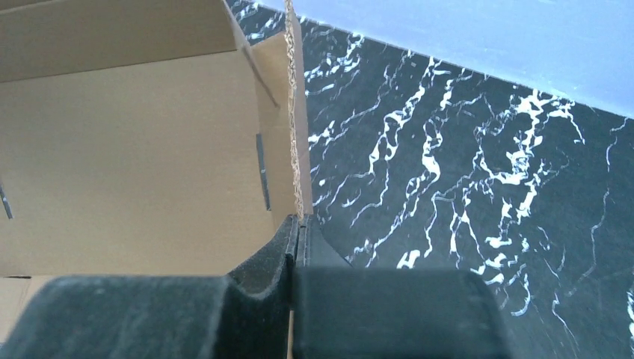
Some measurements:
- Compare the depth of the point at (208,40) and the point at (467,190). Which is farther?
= point at (467,190)
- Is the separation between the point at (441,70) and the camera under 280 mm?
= nope
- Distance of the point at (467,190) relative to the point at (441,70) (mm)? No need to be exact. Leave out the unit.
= 192
